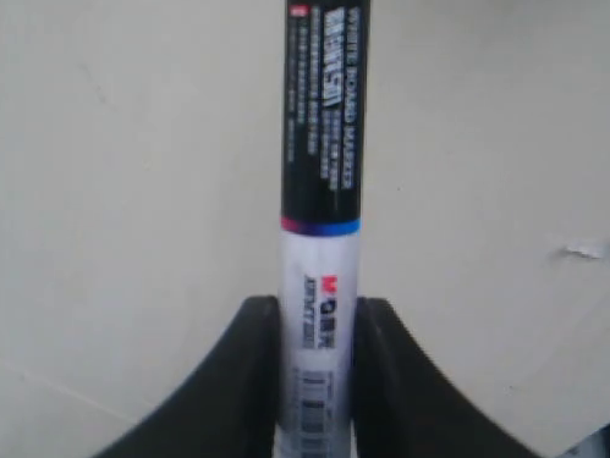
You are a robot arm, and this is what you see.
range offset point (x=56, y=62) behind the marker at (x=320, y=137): 5.8 inches.
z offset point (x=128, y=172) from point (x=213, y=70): 2.0 inches.
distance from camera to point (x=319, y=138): 3.6 inches.
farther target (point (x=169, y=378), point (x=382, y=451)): Point (x=169, y=378).
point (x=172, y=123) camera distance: 9.6 inches.
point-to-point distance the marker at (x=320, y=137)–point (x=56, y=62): 7.4 inches.
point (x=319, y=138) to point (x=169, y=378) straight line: 12.7 inches.
